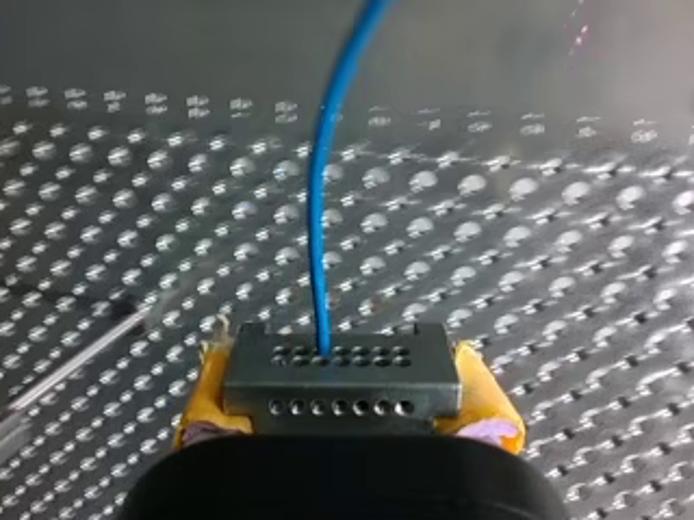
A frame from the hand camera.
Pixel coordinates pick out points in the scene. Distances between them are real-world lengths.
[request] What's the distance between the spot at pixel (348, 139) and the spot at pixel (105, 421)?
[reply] approximately 21 centimetres
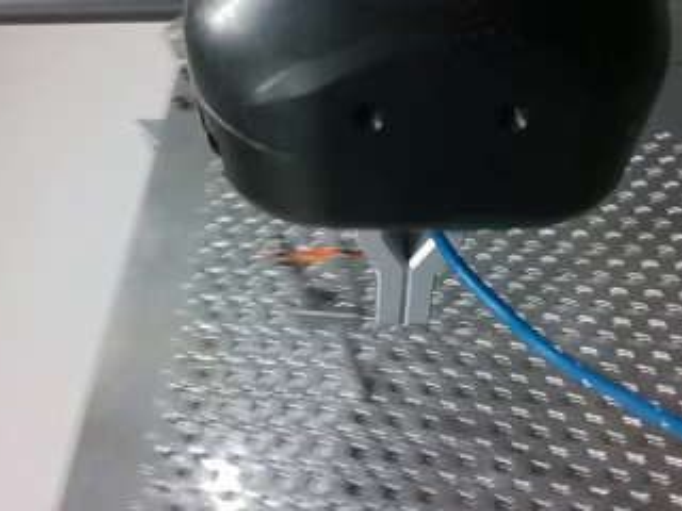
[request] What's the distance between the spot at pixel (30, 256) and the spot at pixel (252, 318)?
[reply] approximately 19 centimetres
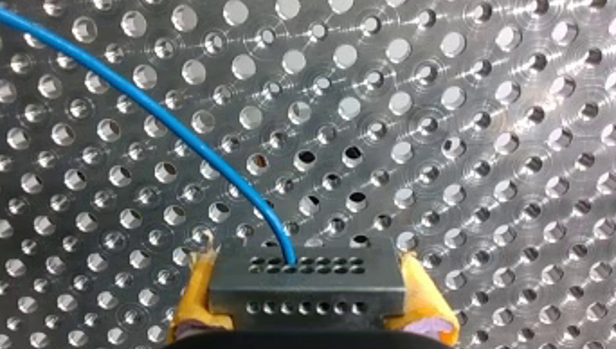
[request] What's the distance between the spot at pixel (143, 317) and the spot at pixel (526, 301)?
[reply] approximately 18 centimetres
